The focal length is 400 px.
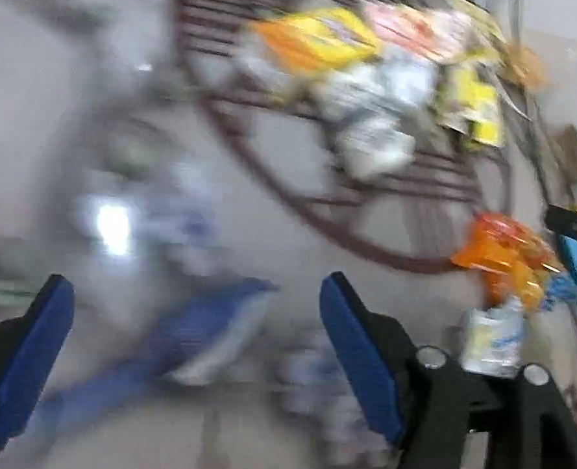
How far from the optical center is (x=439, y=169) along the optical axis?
36.9 centimetres

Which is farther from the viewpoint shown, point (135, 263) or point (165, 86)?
point (165, 86)

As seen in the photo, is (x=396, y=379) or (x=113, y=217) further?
(x=113, y=217)

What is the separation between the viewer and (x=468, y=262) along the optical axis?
32.5 cm

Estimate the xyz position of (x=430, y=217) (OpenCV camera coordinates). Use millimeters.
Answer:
(126, -11, 336)

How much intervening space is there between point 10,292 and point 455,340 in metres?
0.315

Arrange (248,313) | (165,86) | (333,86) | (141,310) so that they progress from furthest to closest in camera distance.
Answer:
1. (333,86)
2. (165,86)
3. (248,313)
4. (141,310)

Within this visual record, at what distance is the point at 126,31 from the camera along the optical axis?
0.259m

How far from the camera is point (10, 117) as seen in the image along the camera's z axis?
19.6cm

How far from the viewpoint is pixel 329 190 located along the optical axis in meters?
0.291

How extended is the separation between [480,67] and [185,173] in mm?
520

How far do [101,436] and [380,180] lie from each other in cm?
26.8

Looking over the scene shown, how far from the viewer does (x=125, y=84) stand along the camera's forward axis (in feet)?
0.798

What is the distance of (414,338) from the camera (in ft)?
0.927

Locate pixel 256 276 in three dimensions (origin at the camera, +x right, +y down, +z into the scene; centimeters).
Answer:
(-1.9, 2.5, 24.1)

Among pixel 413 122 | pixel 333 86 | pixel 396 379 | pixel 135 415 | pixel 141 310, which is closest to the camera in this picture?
pixel 396 379

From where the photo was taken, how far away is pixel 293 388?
0.227 m

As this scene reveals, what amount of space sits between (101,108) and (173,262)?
0.371 feet

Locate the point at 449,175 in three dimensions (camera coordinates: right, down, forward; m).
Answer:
(0.163, -0.053, 0.374)

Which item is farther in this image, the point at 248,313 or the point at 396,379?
the point at 248,313

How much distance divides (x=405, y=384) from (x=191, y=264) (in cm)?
16.6

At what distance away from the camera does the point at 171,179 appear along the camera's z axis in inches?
9.29

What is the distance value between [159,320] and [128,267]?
0.034m
